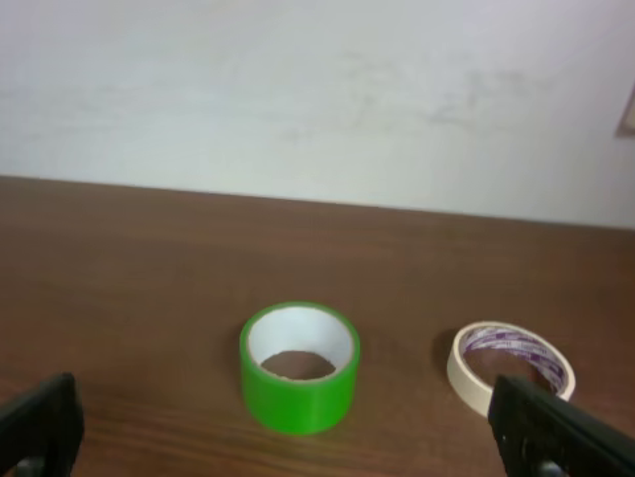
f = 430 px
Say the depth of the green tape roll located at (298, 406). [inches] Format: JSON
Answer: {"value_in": 11.4}
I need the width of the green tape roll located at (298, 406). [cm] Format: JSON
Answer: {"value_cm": 7.9}
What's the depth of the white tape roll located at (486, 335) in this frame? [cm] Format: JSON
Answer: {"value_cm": 37.8}
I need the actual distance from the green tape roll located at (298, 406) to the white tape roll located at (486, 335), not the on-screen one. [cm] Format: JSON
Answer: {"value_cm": 19.1}
